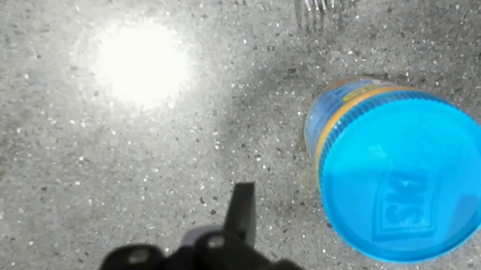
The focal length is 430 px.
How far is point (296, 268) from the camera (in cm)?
9.6
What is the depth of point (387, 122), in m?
0.166
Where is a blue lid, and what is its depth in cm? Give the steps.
Pixel: (407, 167)
Edges: (382, 259), (429, 95)
Apparent size = √((429 - 382)² + (259 - 95)²) = 171 px
True size ≈ 7.2 cm
Distance = focal length × true size / apparent size = 430 × 7.2 / 171 = 18.1 cm
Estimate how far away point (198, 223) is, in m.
0.321
